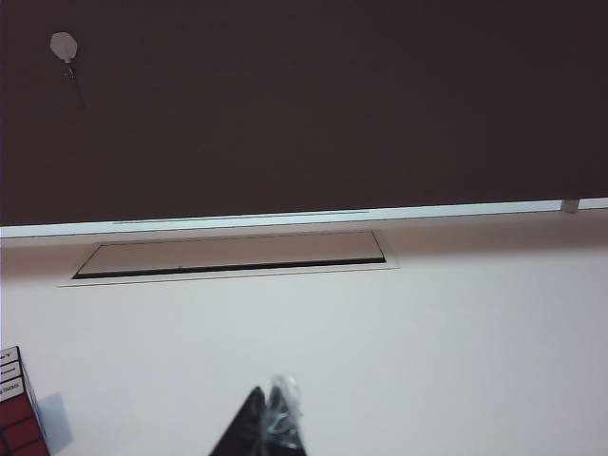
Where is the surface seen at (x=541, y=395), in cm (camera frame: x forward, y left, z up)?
(32.0, -17.2, -12.5)

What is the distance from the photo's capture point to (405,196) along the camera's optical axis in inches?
24.60

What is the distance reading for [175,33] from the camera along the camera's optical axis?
51.5 cm

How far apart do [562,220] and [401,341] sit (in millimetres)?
385

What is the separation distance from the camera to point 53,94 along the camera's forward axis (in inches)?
21.06

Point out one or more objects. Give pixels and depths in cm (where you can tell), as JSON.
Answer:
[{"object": "cube", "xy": [17, 409], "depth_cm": 26.1}, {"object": "cable-slot cover", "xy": [232, 256]}]

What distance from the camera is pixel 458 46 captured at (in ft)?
1.774

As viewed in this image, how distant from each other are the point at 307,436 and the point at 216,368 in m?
0.102

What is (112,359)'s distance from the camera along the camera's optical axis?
1.219 feet

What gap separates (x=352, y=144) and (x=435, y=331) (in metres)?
0.286

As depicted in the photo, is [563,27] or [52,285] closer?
[52,285]

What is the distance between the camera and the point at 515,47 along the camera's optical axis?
0.546 meters

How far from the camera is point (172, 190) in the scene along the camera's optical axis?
1.959 ft

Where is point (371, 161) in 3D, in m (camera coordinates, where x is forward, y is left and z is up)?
(0.598, -0.087, 0.091)

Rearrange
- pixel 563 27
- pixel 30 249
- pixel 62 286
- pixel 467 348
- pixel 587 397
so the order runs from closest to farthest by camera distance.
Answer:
pixel 587 397 < pixel 467 348 < pixel 62 286 < pixel 563 27 < pixel 30 249

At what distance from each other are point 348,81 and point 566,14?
279 mm

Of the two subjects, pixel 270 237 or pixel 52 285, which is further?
pixel 270 237

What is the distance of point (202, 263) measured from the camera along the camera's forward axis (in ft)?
1.738
